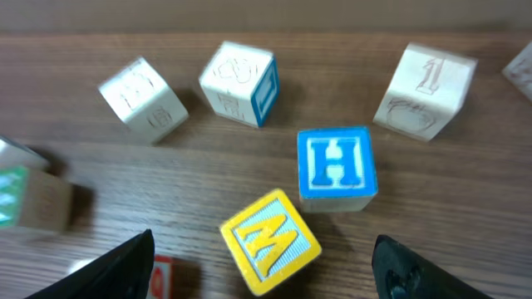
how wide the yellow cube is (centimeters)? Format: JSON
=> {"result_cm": 3.1}
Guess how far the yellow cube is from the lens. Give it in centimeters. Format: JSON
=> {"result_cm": 10.8}
